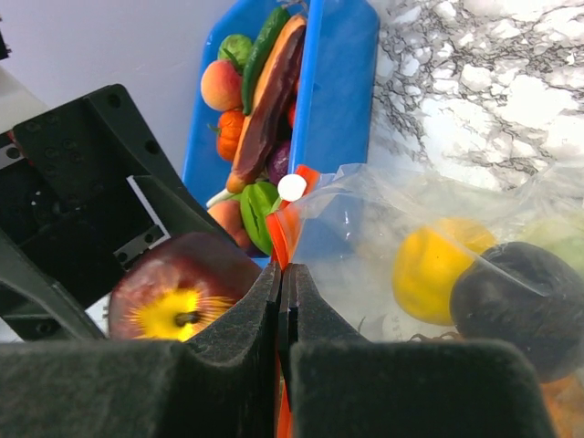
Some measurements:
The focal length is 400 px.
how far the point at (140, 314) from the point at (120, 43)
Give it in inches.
23.2 inches
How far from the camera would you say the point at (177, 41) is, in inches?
25.3 inches
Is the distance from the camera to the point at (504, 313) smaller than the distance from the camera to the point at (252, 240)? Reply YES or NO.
YES
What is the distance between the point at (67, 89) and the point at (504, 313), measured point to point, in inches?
25.8 inches
